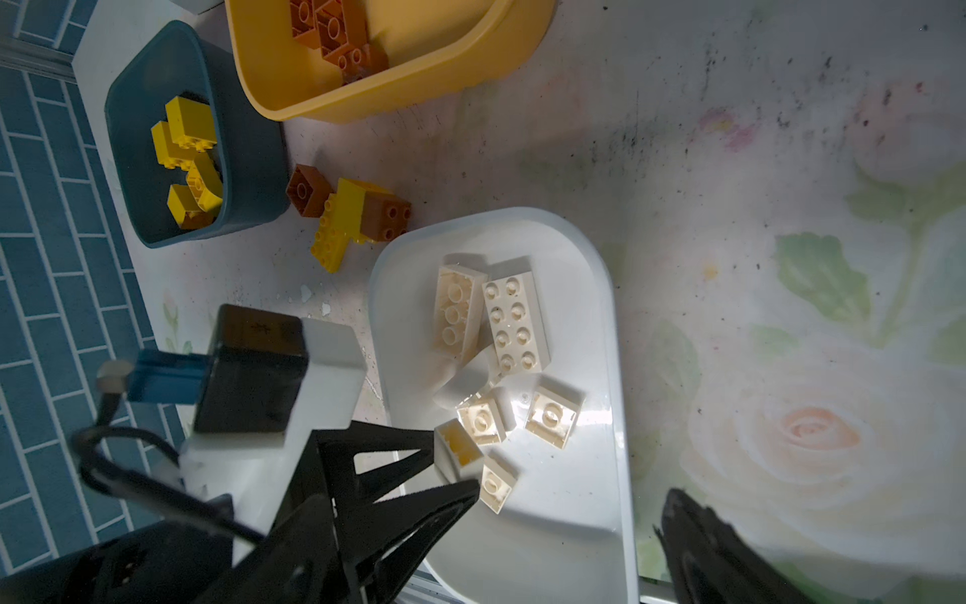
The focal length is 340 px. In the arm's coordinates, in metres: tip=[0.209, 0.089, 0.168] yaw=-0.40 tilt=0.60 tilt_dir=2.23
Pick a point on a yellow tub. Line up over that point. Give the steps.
Yellow tub: pixel (454, 49)
Spot straight below the gripper: (606, 356)
Gap right in the picture ≈ -0.070 m
Gap up in the picture ≈ 0.160 m
Picture right, in the arm's axes = (cos(yaw), sin(yaw)) = (cos(-0.40), sin(-0.40)) = (0.921, -0.389)
Picture up, in the arm's axes = (-sin(yaw), cos(yaw)) = (0.389, 0.921)
Move = gap right × picture right + gap up × picture up = -0.070 × (0.921, -0.389) + 0.160 × (0.389, 0.921) = (-0.002, 0.175) m
Target = tip + move = (0.209, 0.089) + (-0.002, 0.175) = (0.207, 0.264) m
Length of the move = √((-0.002)² + 0.175²) = 0.175 m
Lined up to begin with (within 0.02 m)? 0.175 ≥ 0.02, so no
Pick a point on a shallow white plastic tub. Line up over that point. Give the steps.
Shallow white plastic tub: pixel (555, 550)
Spot straight below the gripper: (606, 356)
Gap right in the picture ≈ -0.028 m
Gap up in the picture ≈ -0.145 m
Picture right, in the arm's axes = (cos(yaw), sin(yaw)) = (cos(-0.40), sin(-0.40)) = (0.921, -0.389)
Picture up, in the arm's axes = (-sin(yaw), cos(yaw)) = (0.389, 0.921)
Move = gap right × picture right + gap up × picture up = -0.028 × (0.921, -0.389) + (-0.145) × (0.389, 0.921) = (-0.082, -0.123) m
Target = tip + move = (0.209, 0.089) + (-0.082, -0.123) = (0.127, -0.034) m
Length of the move = √((-0.082)² + (-0.123)²) = 0.148 m
Lined up to begin with (within 0.02 m)? 0.148 ≥ 0.02, so no
